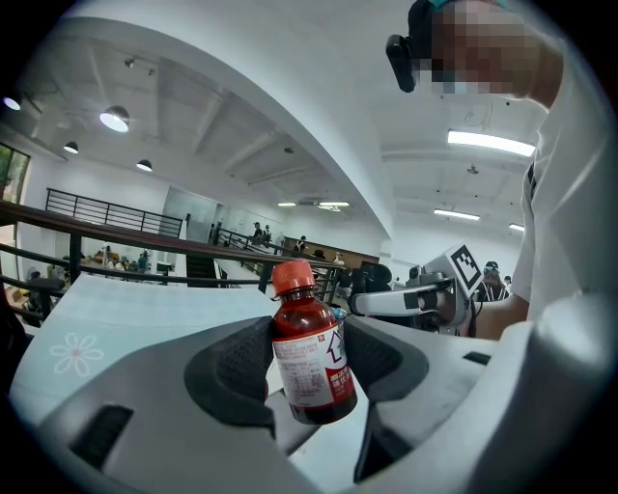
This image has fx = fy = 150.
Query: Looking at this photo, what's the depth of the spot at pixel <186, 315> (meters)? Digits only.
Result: 0.46
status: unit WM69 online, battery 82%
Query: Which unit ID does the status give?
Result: Unit WM69
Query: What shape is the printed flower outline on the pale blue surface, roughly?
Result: It's a simple flower with rounded, looped petals around a center.
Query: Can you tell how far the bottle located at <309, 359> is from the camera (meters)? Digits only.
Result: 0.07
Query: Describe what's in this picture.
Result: A gripper's dark pads are around a small brown bottle with a red cap, in a large white-ceilinged room with railings, lights and people, one of them close by with a blurred face.
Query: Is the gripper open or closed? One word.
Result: Closed
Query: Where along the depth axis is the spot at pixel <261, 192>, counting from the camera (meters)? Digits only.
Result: 6.40
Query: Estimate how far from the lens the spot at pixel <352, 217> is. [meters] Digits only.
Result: 5.76
